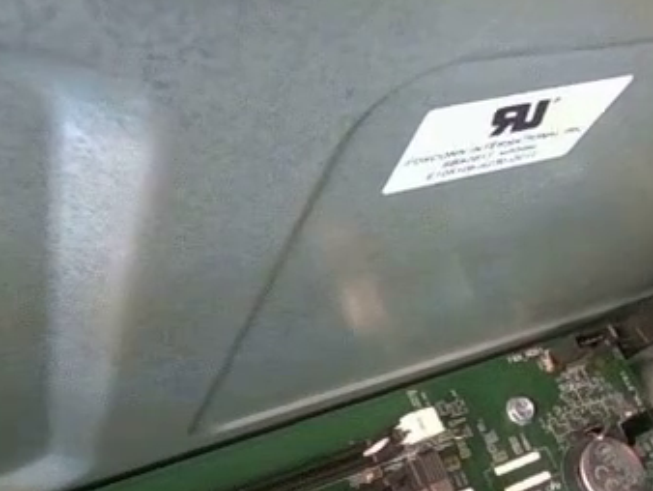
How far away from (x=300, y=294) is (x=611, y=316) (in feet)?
0.464

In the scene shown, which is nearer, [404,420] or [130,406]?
[130,406]

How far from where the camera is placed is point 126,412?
0.132m

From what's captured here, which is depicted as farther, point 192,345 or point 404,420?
point 404,420

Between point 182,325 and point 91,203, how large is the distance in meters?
0.035

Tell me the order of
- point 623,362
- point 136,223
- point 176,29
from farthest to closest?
point 623,362, point 136,223, point 176,29

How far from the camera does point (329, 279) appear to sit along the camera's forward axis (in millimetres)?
116

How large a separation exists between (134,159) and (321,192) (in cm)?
2.6

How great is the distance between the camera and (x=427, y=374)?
0.658 feet

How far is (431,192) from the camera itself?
10.3cm

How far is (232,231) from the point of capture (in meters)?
0.089

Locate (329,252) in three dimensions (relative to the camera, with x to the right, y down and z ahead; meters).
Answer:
(0.000, 0.001, 0.106)

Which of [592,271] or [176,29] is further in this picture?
[592,271]

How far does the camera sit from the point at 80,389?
0.118 meters

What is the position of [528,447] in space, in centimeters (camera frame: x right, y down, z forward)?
(5.4, 5.4, 20.1)

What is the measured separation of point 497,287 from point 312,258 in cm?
6.5

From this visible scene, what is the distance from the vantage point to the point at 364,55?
0.070m

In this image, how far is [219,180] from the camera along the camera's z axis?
0.079m

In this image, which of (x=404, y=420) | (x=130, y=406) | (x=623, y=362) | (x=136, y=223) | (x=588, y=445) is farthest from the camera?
(x=623, y=362)

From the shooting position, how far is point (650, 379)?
0.802 ft

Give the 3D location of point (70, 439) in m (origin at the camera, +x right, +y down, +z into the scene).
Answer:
(-0.048, 0.037, 0.139)

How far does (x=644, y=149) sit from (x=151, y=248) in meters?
0.078
